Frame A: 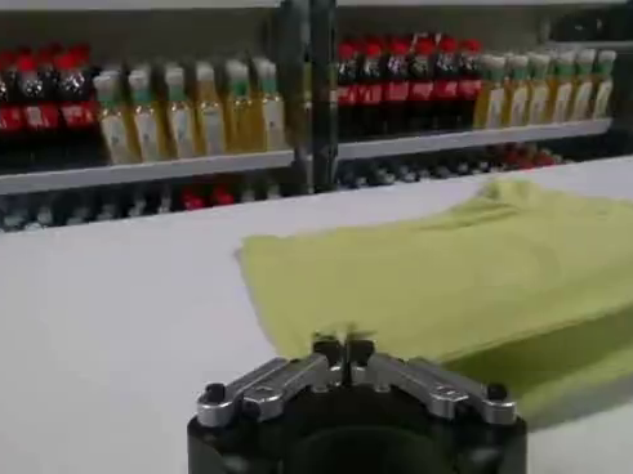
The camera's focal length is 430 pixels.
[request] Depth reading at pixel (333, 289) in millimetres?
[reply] 362 mm
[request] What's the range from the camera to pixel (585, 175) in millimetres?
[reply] 652 mm
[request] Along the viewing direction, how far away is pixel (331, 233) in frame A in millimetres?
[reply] 465 mm
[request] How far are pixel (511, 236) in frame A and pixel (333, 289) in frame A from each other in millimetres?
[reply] 195 mm
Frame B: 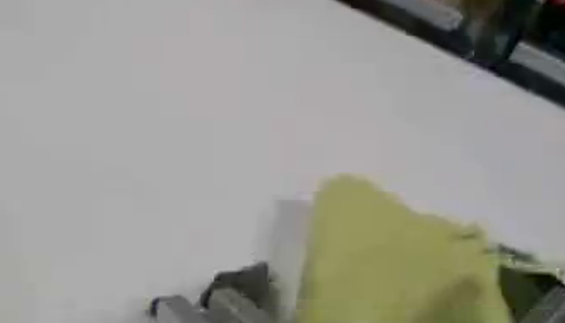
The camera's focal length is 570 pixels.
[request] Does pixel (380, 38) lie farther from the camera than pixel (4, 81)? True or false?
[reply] true
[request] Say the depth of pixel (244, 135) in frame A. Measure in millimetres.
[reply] 1034 mm
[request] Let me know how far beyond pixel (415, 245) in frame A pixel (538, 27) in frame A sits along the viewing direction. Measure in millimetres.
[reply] 1034 mm
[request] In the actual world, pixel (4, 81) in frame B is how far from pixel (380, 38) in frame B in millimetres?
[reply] 341 mm
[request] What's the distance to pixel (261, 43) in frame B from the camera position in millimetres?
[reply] 403 mm
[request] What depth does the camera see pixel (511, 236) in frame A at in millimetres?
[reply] 422 mm
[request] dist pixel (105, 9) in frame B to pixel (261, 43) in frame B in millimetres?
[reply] 105 mm
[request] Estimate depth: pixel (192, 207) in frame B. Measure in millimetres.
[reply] 243 mm
